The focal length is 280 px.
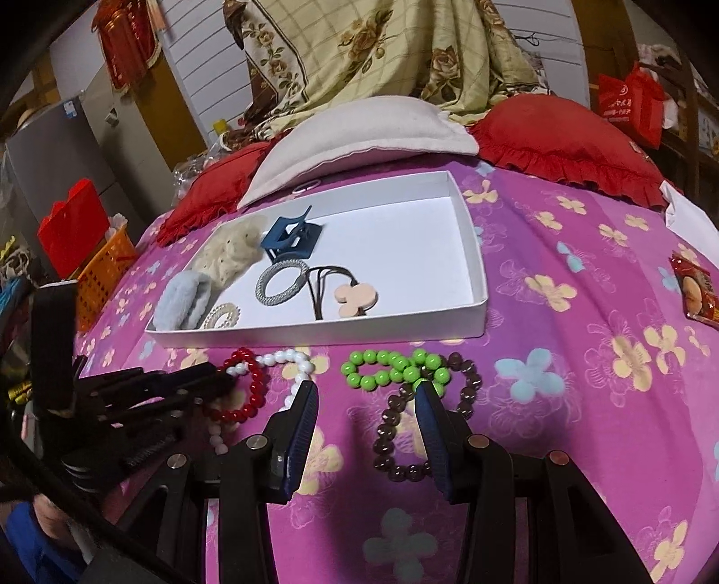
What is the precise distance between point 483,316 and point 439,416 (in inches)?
3.30

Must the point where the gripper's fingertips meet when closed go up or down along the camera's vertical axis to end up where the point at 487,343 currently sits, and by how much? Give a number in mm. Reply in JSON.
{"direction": "up", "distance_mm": 21}

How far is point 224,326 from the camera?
0.247 m

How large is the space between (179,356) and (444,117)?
0.561m

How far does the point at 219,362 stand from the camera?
0.222 m

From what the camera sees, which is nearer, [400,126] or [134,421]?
[134,421]

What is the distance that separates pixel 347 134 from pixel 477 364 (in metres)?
0.392

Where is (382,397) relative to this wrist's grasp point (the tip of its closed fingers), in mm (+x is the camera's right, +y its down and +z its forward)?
(11, 11, 33)

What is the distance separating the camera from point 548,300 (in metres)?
0.167

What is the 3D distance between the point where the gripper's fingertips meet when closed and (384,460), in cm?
4.1

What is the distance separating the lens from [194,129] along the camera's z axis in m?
0.938

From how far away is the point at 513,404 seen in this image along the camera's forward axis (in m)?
0.134

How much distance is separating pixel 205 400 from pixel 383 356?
0.418 ft

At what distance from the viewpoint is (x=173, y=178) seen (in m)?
0.732

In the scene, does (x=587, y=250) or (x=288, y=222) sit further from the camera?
(x=288, y=222)

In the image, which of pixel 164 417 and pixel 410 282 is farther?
pixel 410 282

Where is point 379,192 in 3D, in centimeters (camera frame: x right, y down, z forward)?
(2.1, -15.1, 30.5)

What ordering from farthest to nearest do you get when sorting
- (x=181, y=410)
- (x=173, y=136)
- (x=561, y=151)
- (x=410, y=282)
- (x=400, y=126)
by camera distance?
1. (x=173, y=136)
2. (x=400, y=126)
3. (x=561, y=151)
4. (x=410, y=282)
5. (x=181, y=410)

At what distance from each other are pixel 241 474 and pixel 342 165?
446 millimetres

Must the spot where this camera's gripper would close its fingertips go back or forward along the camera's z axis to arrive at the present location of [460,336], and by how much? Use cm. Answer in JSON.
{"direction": "forward", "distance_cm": 4.2}

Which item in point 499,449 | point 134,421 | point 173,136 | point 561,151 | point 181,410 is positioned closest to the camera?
point 499,449

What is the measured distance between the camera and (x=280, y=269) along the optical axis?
27.8cm

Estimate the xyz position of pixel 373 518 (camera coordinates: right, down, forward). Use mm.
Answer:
(6, 103, 116)

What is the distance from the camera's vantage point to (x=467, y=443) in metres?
0.075

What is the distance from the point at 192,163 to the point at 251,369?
103.6 cm

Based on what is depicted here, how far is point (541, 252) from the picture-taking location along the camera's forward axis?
0.196 m

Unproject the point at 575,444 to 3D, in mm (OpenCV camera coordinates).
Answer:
(109, 64, 99)
